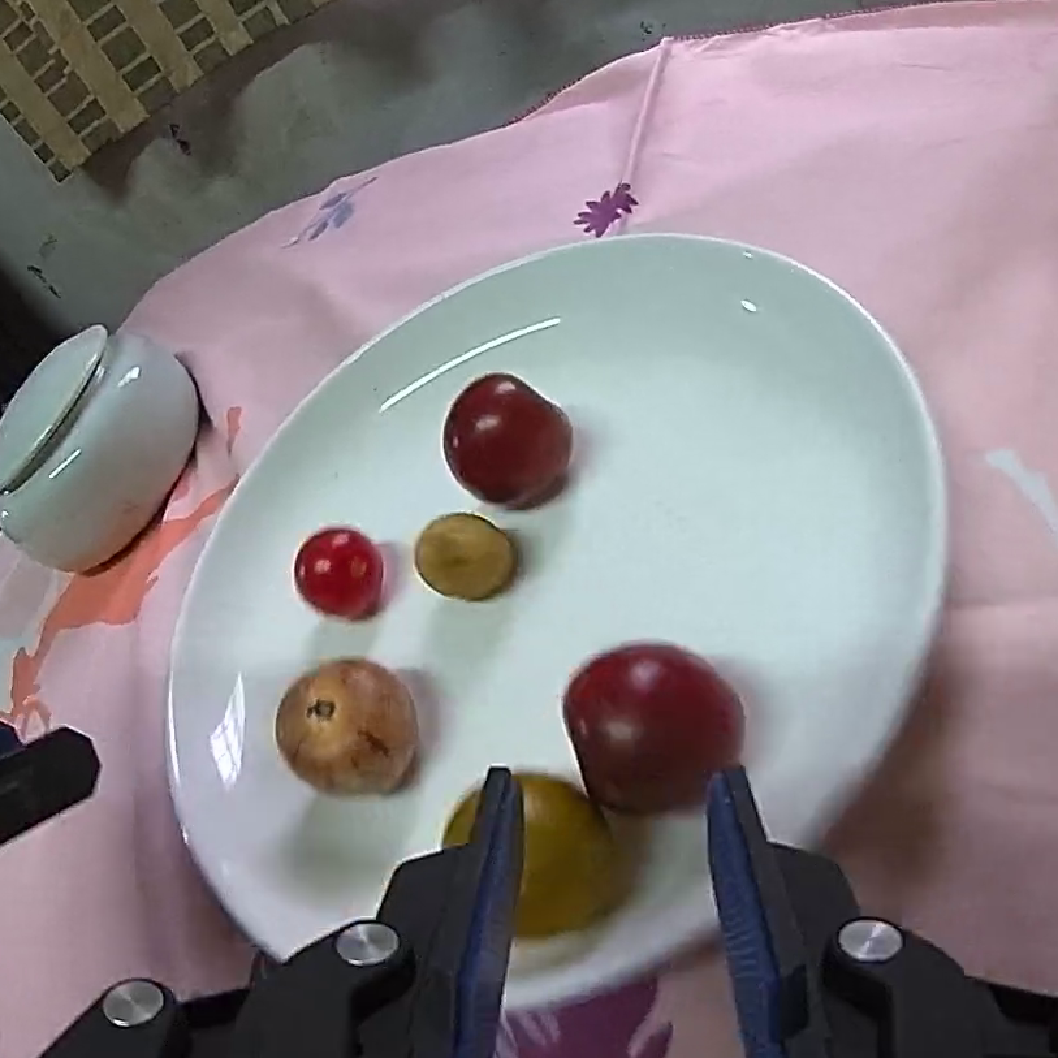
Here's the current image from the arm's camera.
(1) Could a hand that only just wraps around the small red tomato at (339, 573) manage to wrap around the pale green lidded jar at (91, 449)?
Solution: no
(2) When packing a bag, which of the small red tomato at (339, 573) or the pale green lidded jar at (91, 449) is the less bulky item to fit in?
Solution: the small red tomato
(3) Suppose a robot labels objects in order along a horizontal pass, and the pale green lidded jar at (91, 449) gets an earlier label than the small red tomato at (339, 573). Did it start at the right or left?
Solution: left
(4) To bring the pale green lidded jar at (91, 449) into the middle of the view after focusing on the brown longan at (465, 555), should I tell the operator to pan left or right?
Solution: left
